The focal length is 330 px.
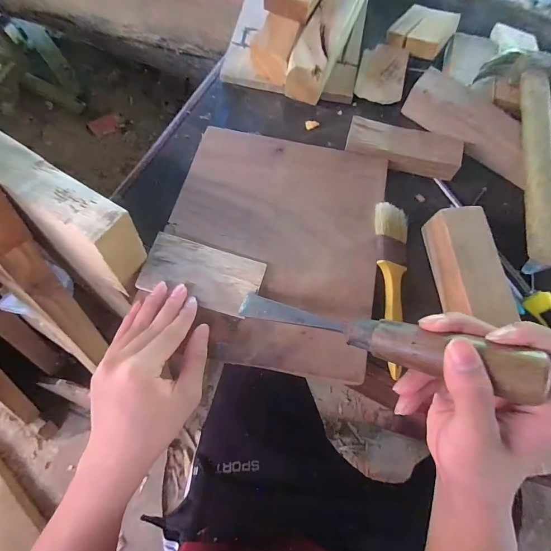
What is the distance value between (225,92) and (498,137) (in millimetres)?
333

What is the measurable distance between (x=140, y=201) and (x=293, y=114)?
222 millimetres

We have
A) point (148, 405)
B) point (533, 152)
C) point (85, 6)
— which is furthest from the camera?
point (85, 6)

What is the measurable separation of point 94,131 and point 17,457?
1084mm

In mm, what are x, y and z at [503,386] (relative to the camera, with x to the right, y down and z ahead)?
(131, 64, 188)

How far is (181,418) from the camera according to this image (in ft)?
0.890

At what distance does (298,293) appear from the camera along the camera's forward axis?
1.069ft

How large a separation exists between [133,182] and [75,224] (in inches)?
6.19

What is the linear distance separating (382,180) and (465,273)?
131mm

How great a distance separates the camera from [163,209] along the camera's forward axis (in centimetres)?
39.2

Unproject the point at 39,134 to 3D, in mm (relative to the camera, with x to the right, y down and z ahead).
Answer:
(-849, -508, 1184)

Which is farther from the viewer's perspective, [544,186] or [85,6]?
[85,6]

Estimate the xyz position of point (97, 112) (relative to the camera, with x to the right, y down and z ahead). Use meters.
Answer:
(-0.675, -0.619, 1.248)

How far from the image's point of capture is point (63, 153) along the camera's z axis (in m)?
1.198

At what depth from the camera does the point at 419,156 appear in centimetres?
37.7

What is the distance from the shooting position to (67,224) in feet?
0.834

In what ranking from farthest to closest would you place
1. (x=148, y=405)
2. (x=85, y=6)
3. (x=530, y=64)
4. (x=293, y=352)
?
(x=85, y=6) → (x=530, y=64) → (x=293, y=352) → (x=148, y=405)

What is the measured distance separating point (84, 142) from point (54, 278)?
109.7 cm

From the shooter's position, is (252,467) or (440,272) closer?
(440,272)

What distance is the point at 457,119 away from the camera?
38.1 cm

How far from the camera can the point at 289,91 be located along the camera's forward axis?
40.6 centimetres

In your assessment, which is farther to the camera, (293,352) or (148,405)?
(293,352)

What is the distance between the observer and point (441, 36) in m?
0.423
